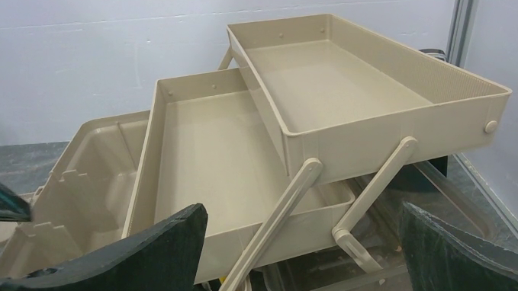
**Question:** how much further does the gripper need to advance to be level with the trays at pixel (326, 87)
I need it in cm.
**Answer:** 23.0 centimeters.

**Question:** Is the trays at pixel (326, 87) further left than the gripper is?
**Answer:** No.

